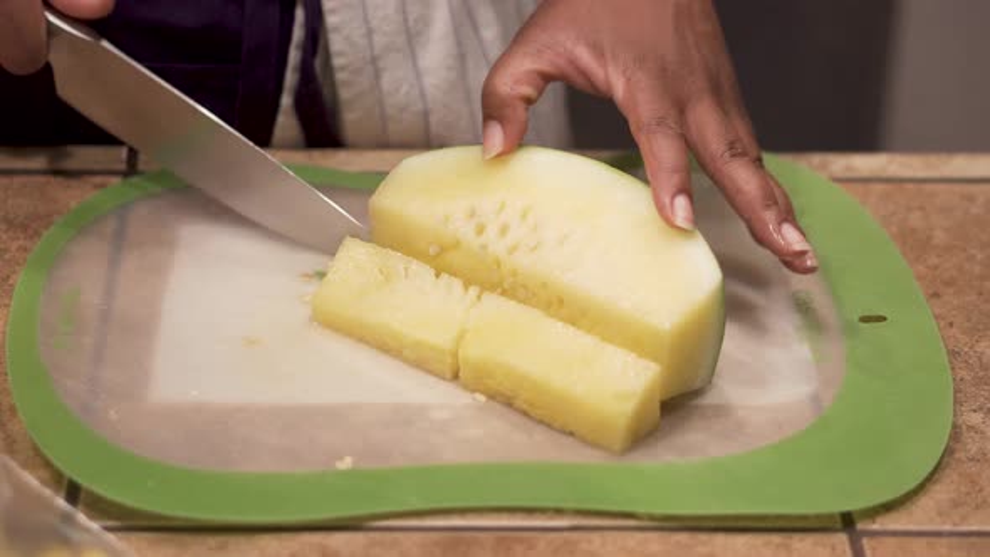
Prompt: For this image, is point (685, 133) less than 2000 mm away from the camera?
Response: Yes.

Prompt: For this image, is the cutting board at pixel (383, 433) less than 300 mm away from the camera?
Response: No.

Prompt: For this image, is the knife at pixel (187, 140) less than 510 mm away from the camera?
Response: No.

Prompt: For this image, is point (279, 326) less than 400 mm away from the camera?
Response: No.

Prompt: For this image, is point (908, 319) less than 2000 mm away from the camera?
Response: Yes.

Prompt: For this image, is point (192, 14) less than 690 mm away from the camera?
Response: No.

